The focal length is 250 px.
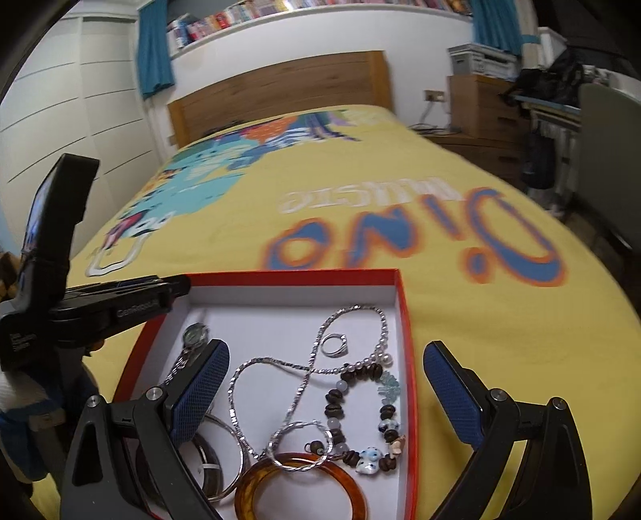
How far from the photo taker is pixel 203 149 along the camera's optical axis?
1145 millimetres

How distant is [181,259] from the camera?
0.30 metres

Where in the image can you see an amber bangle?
[301,488]

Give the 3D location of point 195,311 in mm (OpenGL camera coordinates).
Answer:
(-130, -38, -220)

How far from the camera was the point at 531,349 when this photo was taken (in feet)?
0.44

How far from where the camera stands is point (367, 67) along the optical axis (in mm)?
1152

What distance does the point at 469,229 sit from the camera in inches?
9.96

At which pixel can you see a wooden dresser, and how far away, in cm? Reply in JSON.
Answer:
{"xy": [480, 116], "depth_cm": 102.7}

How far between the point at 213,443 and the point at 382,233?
25.7 cm

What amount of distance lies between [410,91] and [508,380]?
1.81 meters

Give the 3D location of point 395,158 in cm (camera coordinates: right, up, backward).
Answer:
(16.6, 27.8, -53.6)

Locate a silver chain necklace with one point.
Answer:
(304, 367)

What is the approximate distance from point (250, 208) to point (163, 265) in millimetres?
174

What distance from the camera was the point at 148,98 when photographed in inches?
47.14

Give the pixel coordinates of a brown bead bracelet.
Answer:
(360, 416)

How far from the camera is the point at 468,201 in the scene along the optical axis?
0.31m

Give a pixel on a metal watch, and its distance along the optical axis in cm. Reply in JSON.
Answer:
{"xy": [195, 335], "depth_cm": 19.2}

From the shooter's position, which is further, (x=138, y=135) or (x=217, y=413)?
(x=138, y=135)

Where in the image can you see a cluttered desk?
(552, 100)

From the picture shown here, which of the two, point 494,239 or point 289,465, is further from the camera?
point 494,239

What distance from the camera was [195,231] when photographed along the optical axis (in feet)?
1.19

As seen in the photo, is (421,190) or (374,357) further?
(421,190)

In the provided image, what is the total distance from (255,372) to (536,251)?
317mm
